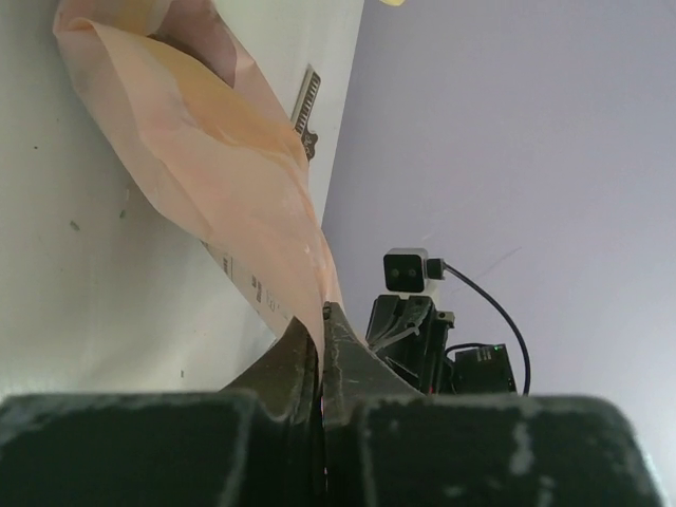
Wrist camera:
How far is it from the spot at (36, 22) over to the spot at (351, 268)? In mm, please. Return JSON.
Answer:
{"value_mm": 659}
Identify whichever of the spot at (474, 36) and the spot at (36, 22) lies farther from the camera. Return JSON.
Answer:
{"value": "spot at (474, 36)"}
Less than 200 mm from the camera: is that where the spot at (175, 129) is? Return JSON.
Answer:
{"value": true}
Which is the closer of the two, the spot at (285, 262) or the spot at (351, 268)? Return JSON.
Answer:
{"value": "spot at (285, 262)"}
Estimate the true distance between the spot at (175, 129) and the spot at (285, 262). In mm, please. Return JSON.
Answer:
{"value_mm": 59}
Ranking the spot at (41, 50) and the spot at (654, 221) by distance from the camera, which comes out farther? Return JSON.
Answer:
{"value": "spot at (654, 221)"}
